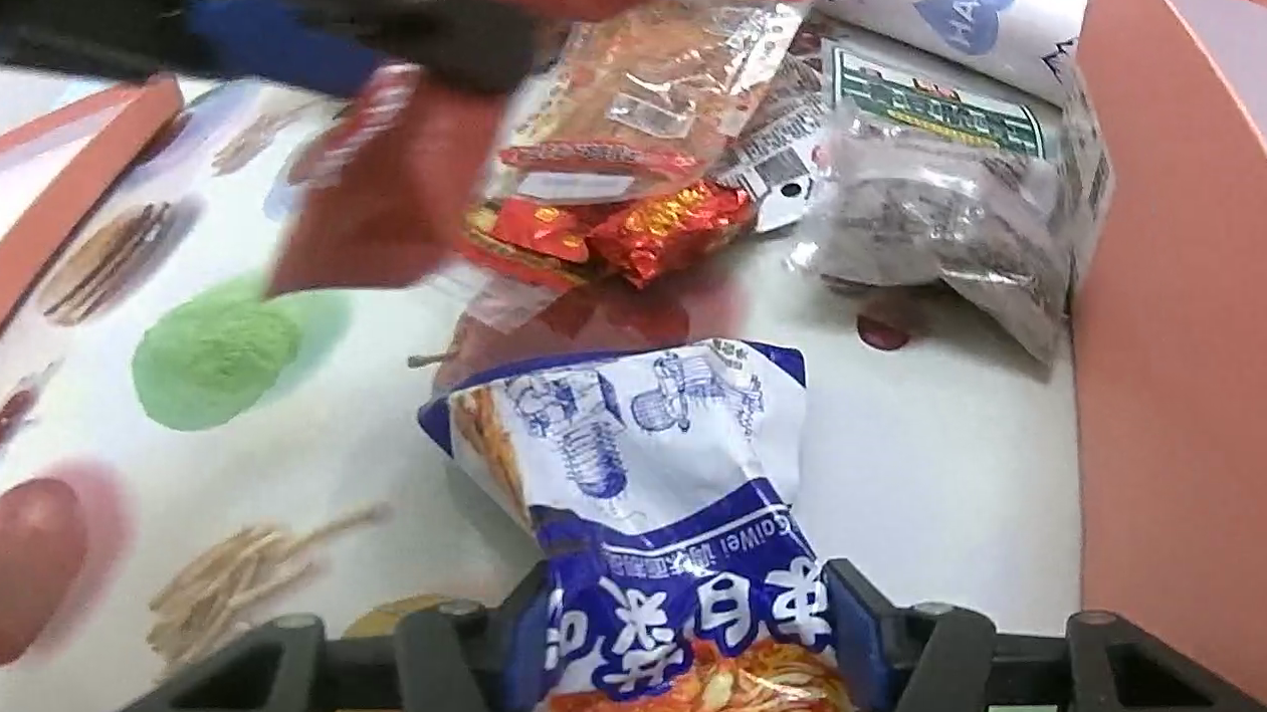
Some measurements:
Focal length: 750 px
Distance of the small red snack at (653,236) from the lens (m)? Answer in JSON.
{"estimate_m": 0.240}

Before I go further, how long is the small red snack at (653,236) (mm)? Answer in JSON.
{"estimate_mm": 56}

